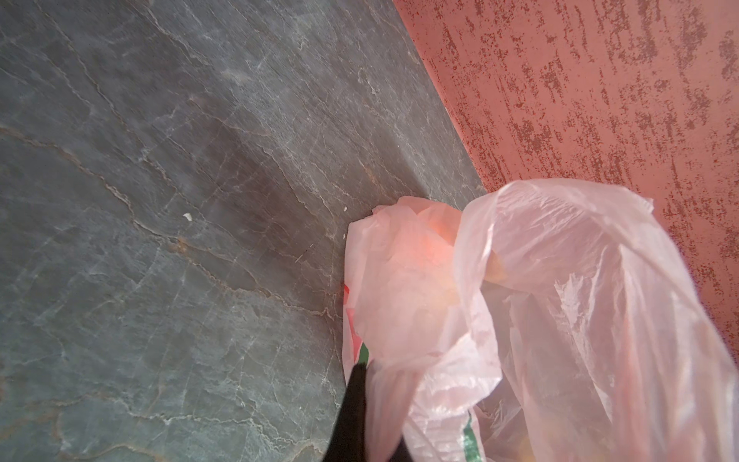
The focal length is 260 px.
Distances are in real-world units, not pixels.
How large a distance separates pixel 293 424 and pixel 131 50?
0.276 meters

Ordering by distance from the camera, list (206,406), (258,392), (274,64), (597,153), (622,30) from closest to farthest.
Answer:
1. (206,406)
2. (258,392)
3. (274,64)
4. (622,30)
5. (597,153)

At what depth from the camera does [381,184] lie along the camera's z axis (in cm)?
33.1

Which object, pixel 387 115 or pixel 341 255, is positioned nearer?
pixel 341 255

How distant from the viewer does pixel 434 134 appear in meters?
0.463

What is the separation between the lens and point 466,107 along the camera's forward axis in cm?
53.3

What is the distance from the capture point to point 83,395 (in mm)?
133

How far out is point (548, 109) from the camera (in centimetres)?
46.8

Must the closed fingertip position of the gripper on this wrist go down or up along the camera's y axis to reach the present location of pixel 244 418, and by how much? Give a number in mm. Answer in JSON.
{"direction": "down", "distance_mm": 70}

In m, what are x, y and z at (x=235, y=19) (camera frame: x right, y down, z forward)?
(-0.120, -0.179, 0.238)

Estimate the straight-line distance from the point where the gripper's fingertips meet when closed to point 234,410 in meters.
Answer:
0.136

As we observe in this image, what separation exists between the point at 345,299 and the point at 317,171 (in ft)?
0.403

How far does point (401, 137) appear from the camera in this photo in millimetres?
389

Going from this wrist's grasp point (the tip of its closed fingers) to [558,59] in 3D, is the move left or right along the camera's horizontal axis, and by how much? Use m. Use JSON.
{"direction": "right", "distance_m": 0.313}

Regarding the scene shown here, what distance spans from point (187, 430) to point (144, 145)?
17.1 cm

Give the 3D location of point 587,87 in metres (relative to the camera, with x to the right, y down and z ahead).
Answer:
(0.363, -0.217, 0.426)

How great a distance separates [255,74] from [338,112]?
96mm

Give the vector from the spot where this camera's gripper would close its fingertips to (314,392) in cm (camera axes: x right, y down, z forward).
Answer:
(-4.2, 7.5, 12.1)

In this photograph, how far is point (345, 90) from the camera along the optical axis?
0.323 m

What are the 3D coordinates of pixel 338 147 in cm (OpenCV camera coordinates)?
(-3.2, -8.6, 29.4)

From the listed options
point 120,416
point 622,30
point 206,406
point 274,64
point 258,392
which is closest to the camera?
point 120,416

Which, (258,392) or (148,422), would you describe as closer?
(148,422)

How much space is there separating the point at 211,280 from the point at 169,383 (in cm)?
6.0

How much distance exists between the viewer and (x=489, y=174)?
588mm

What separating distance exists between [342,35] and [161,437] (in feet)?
1.339

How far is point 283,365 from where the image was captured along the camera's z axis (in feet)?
0.667

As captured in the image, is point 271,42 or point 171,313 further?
point 271,42
